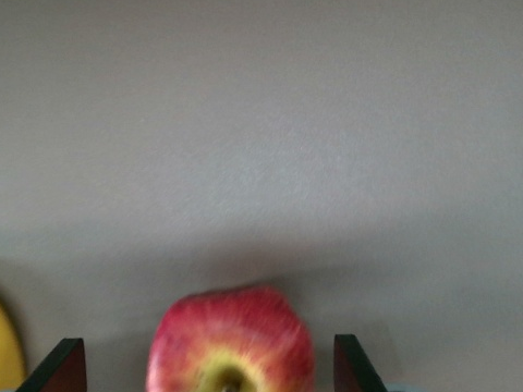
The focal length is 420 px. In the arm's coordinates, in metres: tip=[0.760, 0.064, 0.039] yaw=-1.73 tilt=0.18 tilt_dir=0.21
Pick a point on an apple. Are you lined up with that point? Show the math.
Apple: pixel (231, 358)
Going straight down, the gripper lands at: (212, 346)
Error right in the picture ≈ 0.009 m
Error up in the picture ≈ -0.003 m
Picture right, in the arm's axes = (cos(yaw), sin(yaw)) = (cos(-1.73), sin(-1.73)) = (-0.159, -0.987)
Picture up, in the arm's axes = (-sin(yaw), cos(yaw)) = (0.987, -0.159)
Move = error right × picture right + error up × picture up = 0.009 × (-0.159, -0.987) + (-0.003) × (0.987, -0.159) = (-0.004, -0.008) m
Goal = tip + move = (0.760, 0.064) + (-0.004, -0.008) = (0.756, 0.056) m
Length of the move = √((-0.004)² + (-0.008)²) = 0.009 m
Lined up (within 0.02 m)? 0.009 < 0.02, so yes
